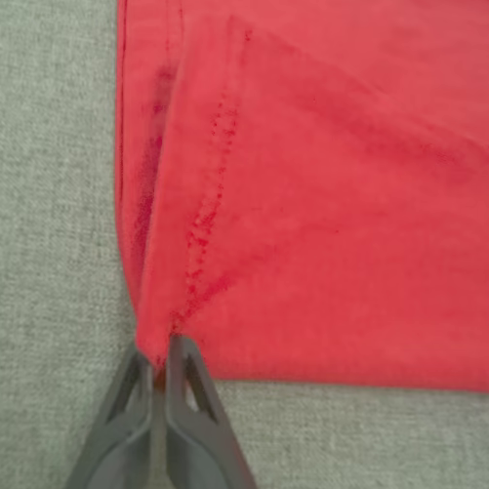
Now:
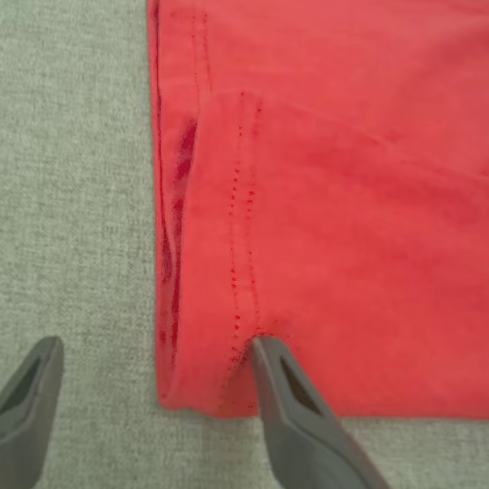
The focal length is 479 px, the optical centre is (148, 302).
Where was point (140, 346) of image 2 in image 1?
[90, 340]
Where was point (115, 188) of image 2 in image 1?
[69, 162]
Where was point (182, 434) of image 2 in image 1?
hidden
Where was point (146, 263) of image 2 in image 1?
[101, 245]
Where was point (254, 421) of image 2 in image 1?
hidden
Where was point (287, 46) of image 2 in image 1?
[268, 12]
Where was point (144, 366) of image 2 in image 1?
[95, 363]
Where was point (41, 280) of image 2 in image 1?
out of view
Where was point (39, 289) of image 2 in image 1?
out of view
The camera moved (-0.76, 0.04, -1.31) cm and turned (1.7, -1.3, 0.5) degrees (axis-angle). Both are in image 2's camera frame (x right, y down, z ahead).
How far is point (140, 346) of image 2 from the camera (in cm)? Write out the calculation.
In image 1: (90, 340)
Lens distortion: small
Corrected for the turn = (90, 340) rotated by (-1.7, 1.3, -0.5) degrees = (101, 355)
Shift in x = 101 - 140 = -39 px
Pixels from centre = 101 - 148 = -47 px
Depth = (focal length * move right - pixels from centre * move ahead) / shift = (479 * (-0.76) - (-47) * (-1.31)) / (-39) = (-364.04 - 61.57) / (-39) = -425.61 / (-39) = 10.9 cm
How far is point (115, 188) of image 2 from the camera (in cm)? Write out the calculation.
In image 1: (69, 162)
Lens distortion: small
Corrected for the turn = (69, 162) rotated by (-1.7, 1.3, -0.5) degrees = (80, 178)
Shift in x = 80 - 115 = -35 px
Pixels from centre = 80 - 148 = -68 px
Depth = (focal length * move right - pixels from centre * move ahead) / shift = (479 * (-0.76) - (-68) * (-1.31)) / (-35) = (-364.04 - 89.08) / (-35) = -453.12 / (-35) = 12.9 cm
